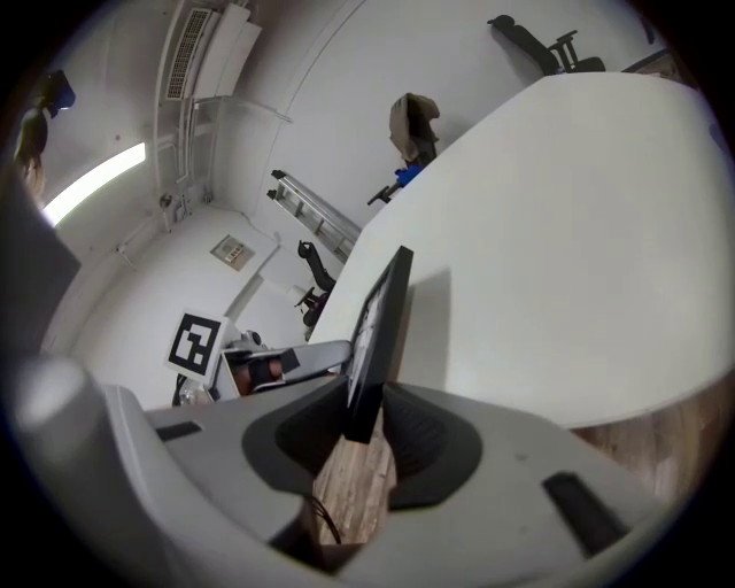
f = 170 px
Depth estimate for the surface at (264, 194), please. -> Approximately 213.1 centimetres.
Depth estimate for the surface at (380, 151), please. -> Approximately 155.1 centimetres.
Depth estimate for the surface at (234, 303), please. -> Approximately 206.7 centimetres.
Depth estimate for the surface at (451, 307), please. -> Approximately 12.9 centimetres.
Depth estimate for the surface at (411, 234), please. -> Approximately 27.5 centimetres.
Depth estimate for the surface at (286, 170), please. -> Approximately 184.4 centimetres.
